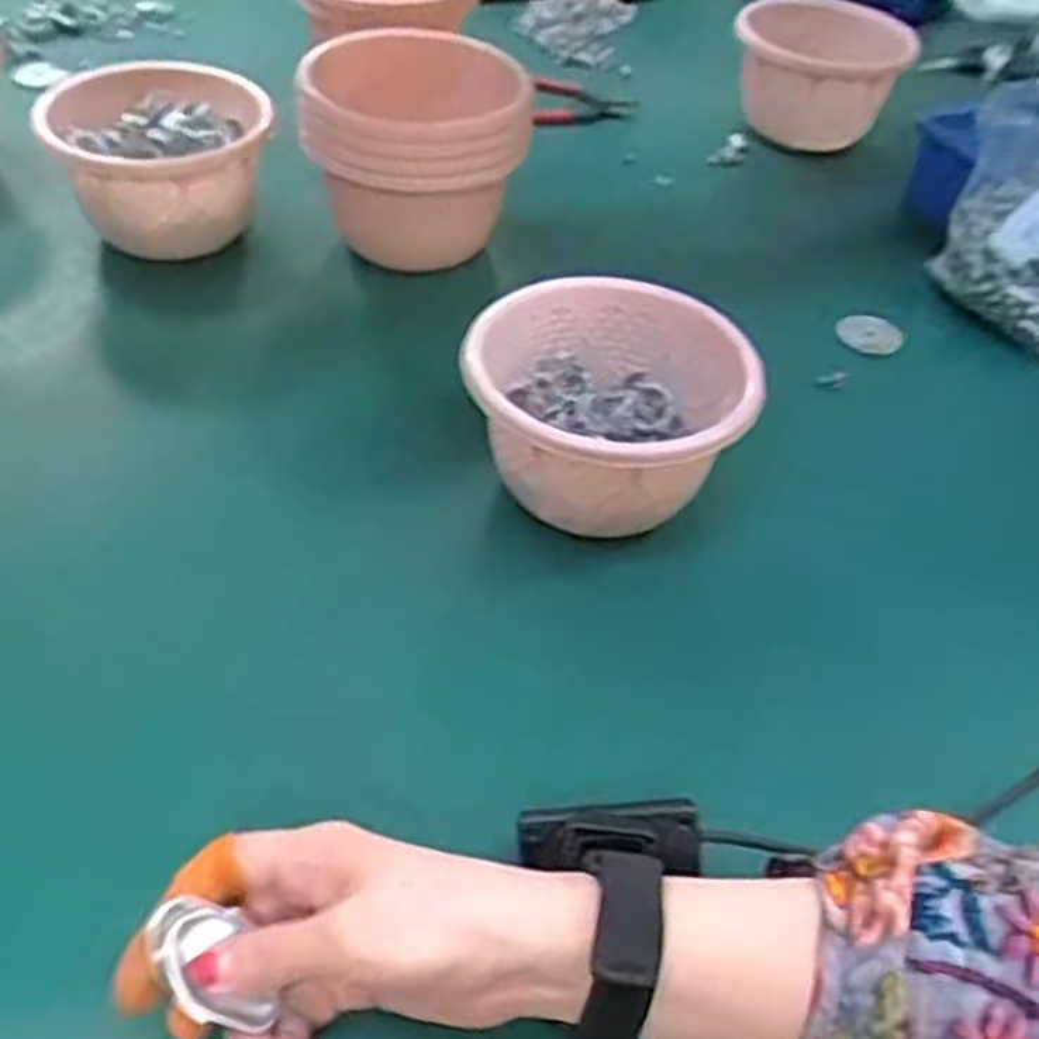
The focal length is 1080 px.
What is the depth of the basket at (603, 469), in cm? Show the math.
Edges: (462, 381), (766, 381)
Actual size ≈ 16.7 cm
Size in pixels = 766 − 462 = 304 px
Distance = focal length × actual size / size in pixels = 1080 × 16.7 / 304 = 59.3 cm
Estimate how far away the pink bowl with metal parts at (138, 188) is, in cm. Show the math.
Edges: (29, 125), (274, 125)
Actual size ≈ 16.9 cm
Size in pixels = 274 − 29 = 245 px
Distance = focal length × actual size / size in pixels = 1080 × 16.9 / 245 = 74.5 cm
